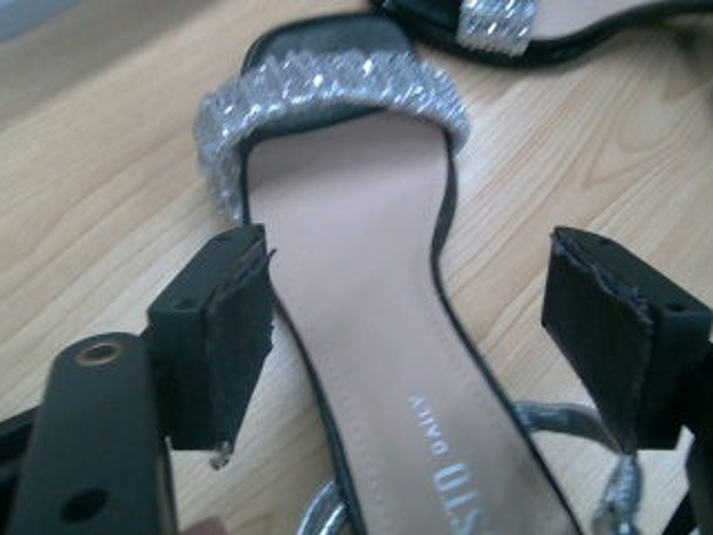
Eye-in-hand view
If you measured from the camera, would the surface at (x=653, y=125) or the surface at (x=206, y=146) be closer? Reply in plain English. The surface at (x=206, y=146) is in front.
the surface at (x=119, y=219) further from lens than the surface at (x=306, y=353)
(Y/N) Y.
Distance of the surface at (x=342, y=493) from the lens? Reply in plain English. Depth: 12.0 centimetres.
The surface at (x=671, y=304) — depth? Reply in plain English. It's about 7.2 centimetres away.
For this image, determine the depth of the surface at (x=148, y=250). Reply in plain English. 17.8 centimetres from the camera.
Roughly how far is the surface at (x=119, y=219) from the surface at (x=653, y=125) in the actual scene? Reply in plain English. That's roughly 23.7 centimetres.
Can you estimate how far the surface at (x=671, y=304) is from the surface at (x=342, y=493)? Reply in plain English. They're about 8.7 centimetres apart.
